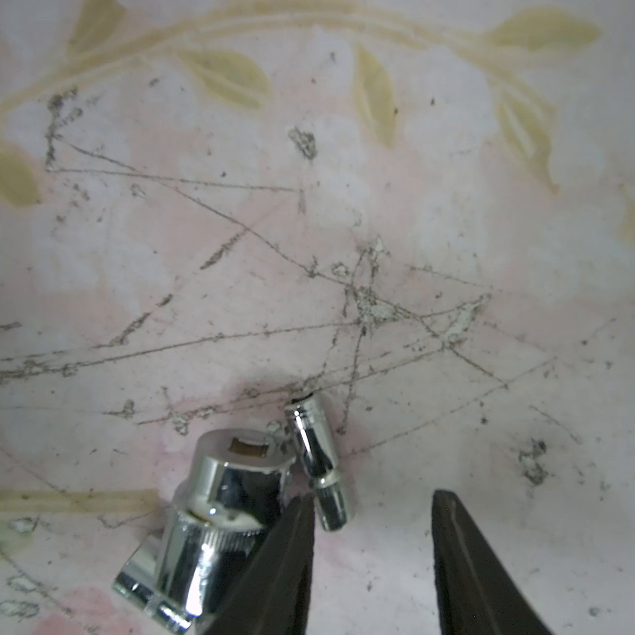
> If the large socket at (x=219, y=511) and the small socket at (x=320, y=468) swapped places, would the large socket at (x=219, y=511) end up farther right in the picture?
yes
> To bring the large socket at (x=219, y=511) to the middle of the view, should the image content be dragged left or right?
right
